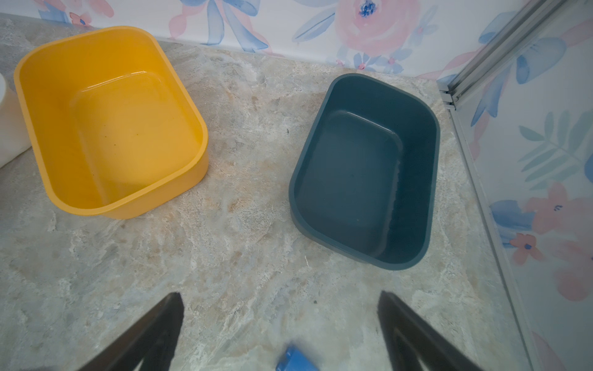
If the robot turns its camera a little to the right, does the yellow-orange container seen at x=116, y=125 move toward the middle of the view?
no
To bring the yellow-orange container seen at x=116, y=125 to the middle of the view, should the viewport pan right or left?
left
